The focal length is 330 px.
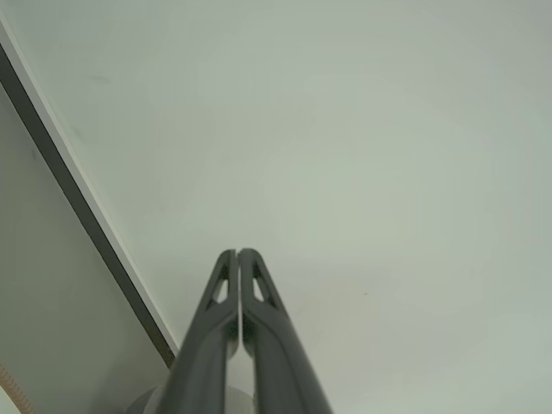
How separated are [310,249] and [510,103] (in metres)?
0.443

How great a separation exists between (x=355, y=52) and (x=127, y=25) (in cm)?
38.7

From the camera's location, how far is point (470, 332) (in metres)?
0.852

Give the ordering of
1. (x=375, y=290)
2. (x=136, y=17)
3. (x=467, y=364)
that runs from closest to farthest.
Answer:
1. (x=136, y=17)
2. (x=375, y=290)
3. (x=467, y=364)

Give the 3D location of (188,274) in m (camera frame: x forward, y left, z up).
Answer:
(0.775, 0.214, -0.165)

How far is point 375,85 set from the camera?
604mm

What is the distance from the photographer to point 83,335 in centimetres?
63.1

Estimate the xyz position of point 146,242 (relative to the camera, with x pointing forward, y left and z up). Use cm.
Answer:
(73.3, 30.4, -8.3)

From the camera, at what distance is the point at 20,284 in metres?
0.512

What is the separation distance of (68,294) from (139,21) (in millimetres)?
542

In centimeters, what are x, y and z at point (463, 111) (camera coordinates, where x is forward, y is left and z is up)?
(62.7, -32.8, 16.6)

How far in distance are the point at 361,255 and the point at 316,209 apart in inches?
6.16

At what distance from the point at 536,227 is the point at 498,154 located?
0.653 ft

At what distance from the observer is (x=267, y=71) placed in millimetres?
585

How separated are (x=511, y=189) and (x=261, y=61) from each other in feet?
1.772

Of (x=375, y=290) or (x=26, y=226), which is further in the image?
(x=375, y=290)

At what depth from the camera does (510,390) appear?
37.28 inches

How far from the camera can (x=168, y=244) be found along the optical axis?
0.735 m

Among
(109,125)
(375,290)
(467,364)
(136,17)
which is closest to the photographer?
(136,17)

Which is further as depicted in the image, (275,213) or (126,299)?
(126,299)

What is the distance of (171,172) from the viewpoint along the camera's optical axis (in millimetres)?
660

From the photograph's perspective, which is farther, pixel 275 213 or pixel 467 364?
pixel 467 364

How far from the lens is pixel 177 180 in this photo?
0.668m
